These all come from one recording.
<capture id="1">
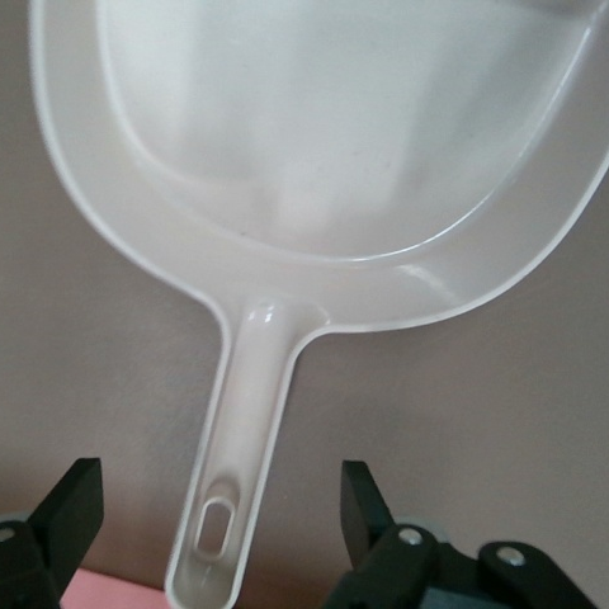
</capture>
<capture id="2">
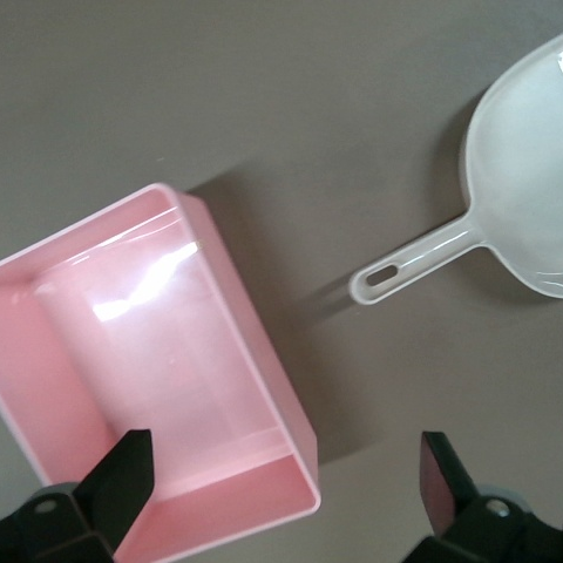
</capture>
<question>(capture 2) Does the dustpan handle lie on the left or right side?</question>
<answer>right</answer>
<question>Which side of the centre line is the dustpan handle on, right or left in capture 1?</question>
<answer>left</answer>
